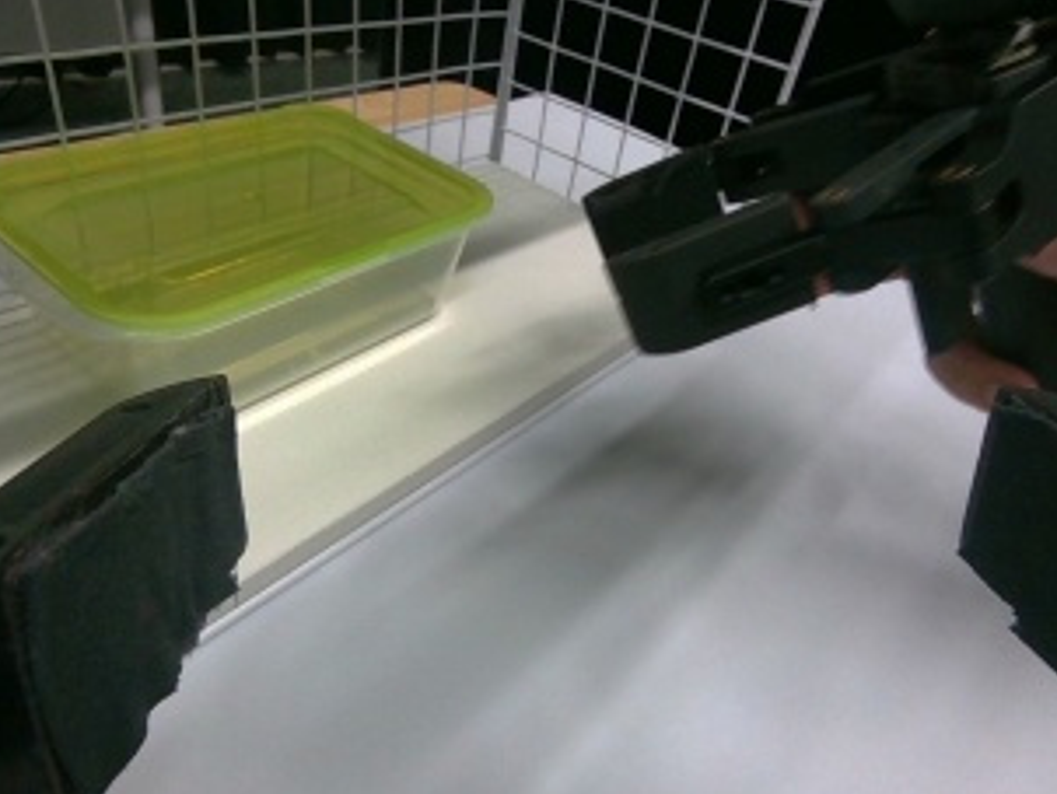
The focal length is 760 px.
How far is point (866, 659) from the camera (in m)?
0.230
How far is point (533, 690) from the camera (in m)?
0.203
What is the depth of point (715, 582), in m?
0.243
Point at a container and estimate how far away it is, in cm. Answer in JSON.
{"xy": [229, 246], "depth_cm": 31.0}
